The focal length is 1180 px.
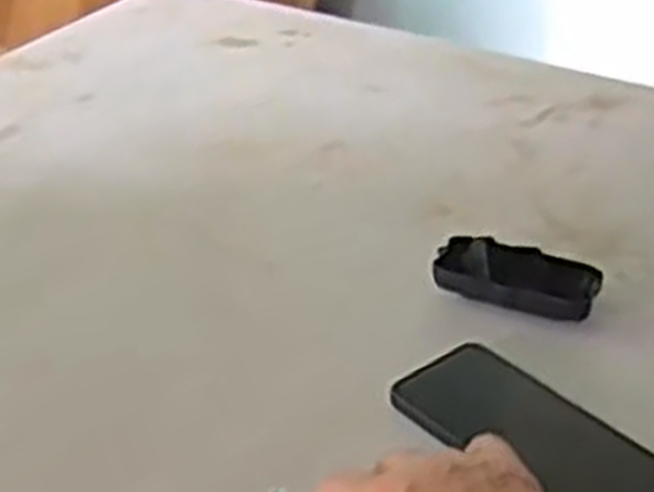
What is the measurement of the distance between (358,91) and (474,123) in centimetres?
12.2

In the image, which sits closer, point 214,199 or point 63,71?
point 214,199

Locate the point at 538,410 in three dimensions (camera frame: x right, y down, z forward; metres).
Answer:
(0.129, 0.100, 0.712)

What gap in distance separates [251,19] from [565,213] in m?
0.504

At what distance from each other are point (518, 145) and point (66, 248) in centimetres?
41.1

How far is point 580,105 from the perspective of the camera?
1110 millimetres

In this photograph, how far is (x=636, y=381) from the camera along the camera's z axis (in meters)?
0.741

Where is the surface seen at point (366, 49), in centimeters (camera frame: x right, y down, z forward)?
(4.1, -20.4, 121.6)

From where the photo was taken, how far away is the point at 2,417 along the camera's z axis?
27.26 inches

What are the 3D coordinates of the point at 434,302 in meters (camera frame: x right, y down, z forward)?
(0.073, 0.039, 0.802)

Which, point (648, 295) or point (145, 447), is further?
point (648, 295)

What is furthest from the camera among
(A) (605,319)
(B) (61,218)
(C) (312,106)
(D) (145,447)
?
(C) (312,106)

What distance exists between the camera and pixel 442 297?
2.637 ft

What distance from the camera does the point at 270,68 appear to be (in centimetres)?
118.7

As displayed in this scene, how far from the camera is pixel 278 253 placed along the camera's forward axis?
0.855m

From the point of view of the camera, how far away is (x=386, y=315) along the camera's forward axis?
0.791m

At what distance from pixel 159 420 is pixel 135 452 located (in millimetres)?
28

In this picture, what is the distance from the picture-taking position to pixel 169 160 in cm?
99.9

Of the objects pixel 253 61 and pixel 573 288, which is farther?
pixel 253 61

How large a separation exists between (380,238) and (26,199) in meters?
0.274

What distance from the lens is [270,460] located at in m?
0.673

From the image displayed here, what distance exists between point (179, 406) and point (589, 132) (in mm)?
517

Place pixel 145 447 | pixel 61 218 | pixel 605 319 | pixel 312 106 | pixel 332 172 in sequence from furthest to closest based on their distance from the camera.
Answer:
pixel 312 106, pixel 332 172, pixel 61 218, pixel 605 319, pixel 145 447
